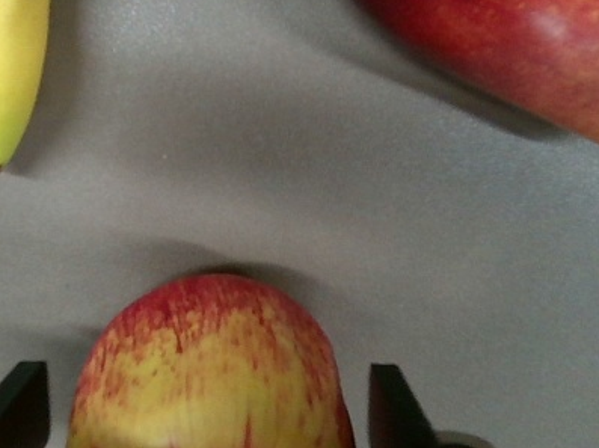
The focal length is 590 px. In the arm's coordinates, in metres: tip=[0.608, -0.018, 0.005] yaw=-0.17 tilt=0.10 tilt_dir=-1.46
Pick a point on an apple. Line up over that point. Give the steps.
Apple: at (211, 421)
Where the gripper would land: (208, 399)
Offset right in the image ≈ 0.004 m
Offset up in the image ≈ 0.026 m, after correcting for the viewing angle (in raw pixels, the point is below the landing spot)
Image right, in the arm's axes = (cos(yaw), sin(yaw)) = (cos(-0.17), sin(-0.17)) = (0.986, -0.169)
Image up, in the arm's axes = (-sin(yaw), cos(yaw)) = (0.169, 0.986)
Move = offset right × image right + offset up × image up = 0.004 × (0.986, -0.169) + 0.026 × (0.169, 0.986) = (0.008, 0.025) m
Target = tip + move = (0.608, -0.018) + (0.008, 0.025) = (0.616, 0.007) m
Distance to move = √(0.008² + 0.025²) = 0.026 m
Lined up before moving (within 0.02 m)? 0.026 ≥ 0.02, so no
